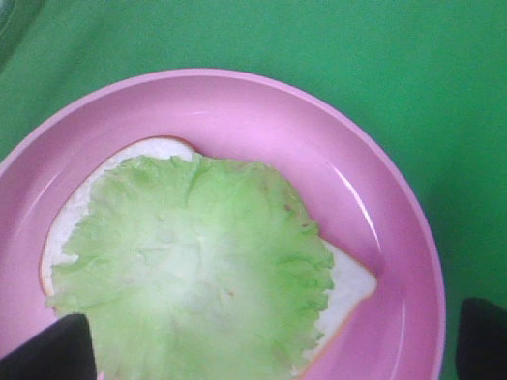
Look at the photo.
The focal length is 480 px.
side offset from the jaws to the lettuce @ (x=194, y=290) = left: 0.03 metres
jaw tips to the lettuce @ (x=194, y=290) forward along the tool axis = 0.09 metres
